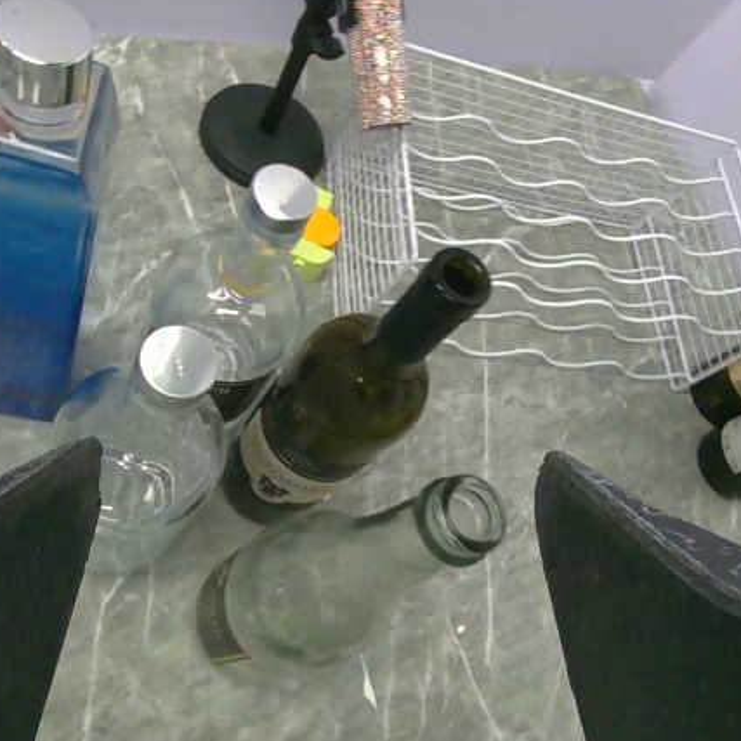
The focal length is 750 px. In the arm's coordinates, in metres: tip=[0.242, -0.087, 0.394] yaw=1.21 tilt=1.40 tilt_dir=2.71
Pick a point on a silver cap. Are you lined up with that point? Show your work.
Silver cap: pixel (44, 35)
Going straight down, the gripper lands at: (104, 669)
Error right in the image ≈ -0.081 m
Error up in the image ≈ 0.170 m
Image right, in the arm's axes = (cos(yaw), sin(yaw)) = (cos(1.21), sin(1.21)) = (0.353, 0.936)
Image up, in the arm's axes = (-sin(yaw), cos(yaw)) = (-0.936, 0.353)
Move = error right * image right + error up * image up = -0.081 * (0.353, 0.936) + 0.170 * (-0.936, 0.353) = (-0.188, -0.016) m
Target = tip + move = (0.242, -0.087) + (-0.188, -0.016) = (0.054, -0.103) m
Distance to move = sqrt((-0.188)^2 + (-0.016)^2) = 0.189 m
Lined up (within 0.02 m)? 0.189 >= 0.02, so no
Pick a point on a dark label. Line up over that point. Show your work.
Dark label: pixel (217, 642)
Going straight down, the gripper lands at: (104, 669)
Error right in the image ≈ 0.054 m
Error up in the image ≈ 0.011 m
Image right, in the arm's axes = (cos(yaw), sin(yaw)) = (cos(1.21), sin(1.21)) = (0.353, 0.936)
Image up, in the arm's axes = (-sin(yaw), cos(yaw)) = (-0.936, 0.353)
Move = error right * image right + error up * image up = 0.054 * (0.353, 0.936) + 0.011 * (-0.936, 0.353) = (0.009, 0.054) m
Target = tip + move = (0.242, -0.087) + (0.009, 0.054) = (0.251, -0.033) m
Distance to move = sqrt(0.009^2 + 0.054^2) = 0.055 m
Lined up before the move (within 0.02 m)? 0.055 >= 0.02, so no
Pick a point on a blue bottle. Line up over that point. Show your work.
Blue bottle: pixel (28, 127)
Going straight down, the gripper lands at: (104, 669)
Error right in the image ≈ -0.083 m
Error up in the image ≈ 0.154 m
Image right, in the arm's axes = (cos(yaw), sin(yaw)) = (cos(1.21), sin(1.21)) = (0.353, 0.936)
Image up, in the arm's axes = (-sin(yaw), cos(yaw)) = (-0.936, 0.353)
Move = error right * image right + error up * image up = -0.083 * (0.353, 0.936) + 0.154 * (-0.936, 0.353) = (-0.173, -0.023) m
Target = tip + move = (0.242, -0.087) + (-0.173, -0.023) = (0.069, -0.110) m
Distance to move = sqrt((-0.173)^2 + (-0.023)^2) = 0.175 m
Lined up before the move (within 0.02 m)? 0.175 >= 0.02, so no
